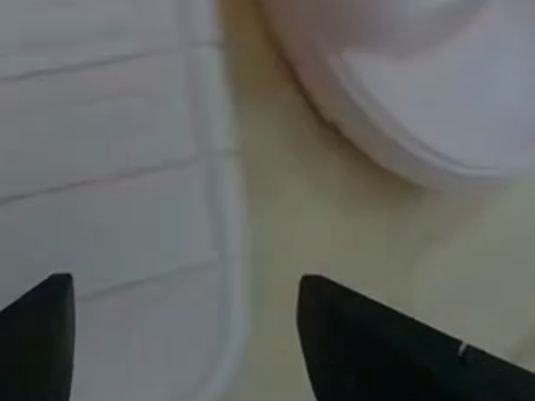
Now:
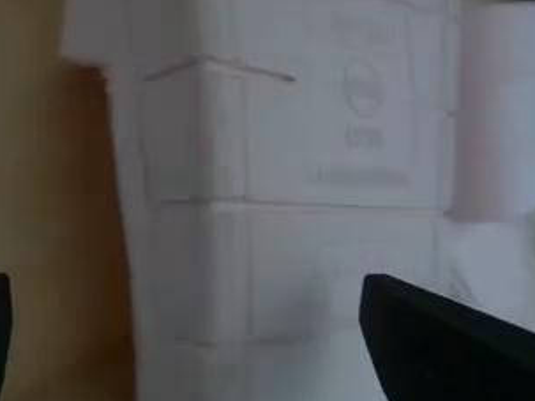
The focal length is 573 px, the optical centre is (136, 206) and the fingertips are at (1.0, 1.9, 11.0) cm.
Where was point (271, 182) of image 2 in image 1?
out of view
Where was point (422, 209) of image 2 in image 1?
[164, 50]
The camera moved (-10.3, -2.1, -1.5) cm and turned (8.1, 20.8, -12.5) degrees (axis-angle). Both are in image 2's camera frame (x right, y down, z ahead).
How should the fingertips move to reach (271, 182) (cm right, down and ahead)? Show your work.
Same point in image 1: out of view, so can't triangulate
Depth ≈ 10.8 cm
Right of the camera = (x − centre x) × depth ÷ focal length = (271 − 136) × 10.8 ÷ 573 = 2.5 cm
Down from the camera = (y − centre y) × depth ÷ focal length = (182 − 206) × 10.8 ÷ 573 = -0.5 cm
From the fingertips = (right, down, depth) − fingertips = (2.5, -0.5, 10.8) − (1.0, 1.9, 11.0) = (1.5, -2.4, -0.2) cm
Between the fingers? no
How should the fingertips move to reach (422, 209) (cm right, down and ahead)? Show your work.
Same point in image 1: (164, 50)
Lens distortion: small
Without the rotation = (164, 50) rotated by (-8.1, -20.8, 12.5) degrees = (-21, 117)
Shift in x = -21 − 422 = -443 px
Pixels from centre = -21 − 136 = -157 px
Depth = (focal length × move right − pixels from centre × move ahead) ÷ shift = (573 × (-10.3) − (-157) × (-1.5)) ÷ (-443) = (-5901.9 − 235.5) ÷ (-443) = -6137.4 ÷ (-443) = 13.9 cm
Right of the camera = (x − centre x) × depth ÷ focal length = (422 − 136) × 13.9 ÷ 573 = 6.9 cm
Down from the camera = (y − centre y) × depth ÷ focal length = (209 − 206) × 13.9 ÷ 573 = 0.1 cm
From the fingertips = (right, down, depth) − fingertips = (6.9, 0.1, 13.9) − (1.0, 1.9, 11.0) = (5.9, -1.8, 2.9) cm
Between the fingers? no
